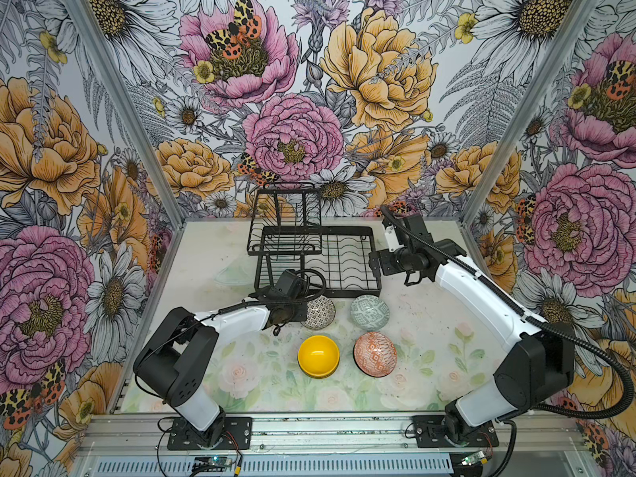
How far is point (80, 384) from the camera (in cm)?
74.3
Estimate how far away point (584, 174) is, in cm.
74.2
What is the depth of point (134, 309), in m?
0.970
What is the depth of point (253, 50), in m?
0.814
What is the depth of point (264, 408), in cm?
79.2
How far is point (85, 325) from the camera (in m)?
0.760
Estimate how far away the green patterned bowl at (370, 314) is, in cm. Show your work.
Physical size ≈ 12.2 cm
Opposite edges: (356, 327), (384, 300)
Size in the image = √((384 − 356)² + (327 − 300)²) = 39 px
Focal length ≈ 300 px
Depth = focal length × physical size ÷ size in the image = 300 × 12.2 ÷ 39 = 93.8 cm
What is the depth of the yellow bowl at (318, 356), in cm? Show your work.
Physical size ≈ 11.5 cm
Opposite edges: (303, 341), (333, 372)
Size in the image = √((333 − 303)² + (372 − 341)²) = 43 px
Depth = focal length × physical size ÷ size in the image = 300 × 11.5 ÷ 43 = 80.2 cm
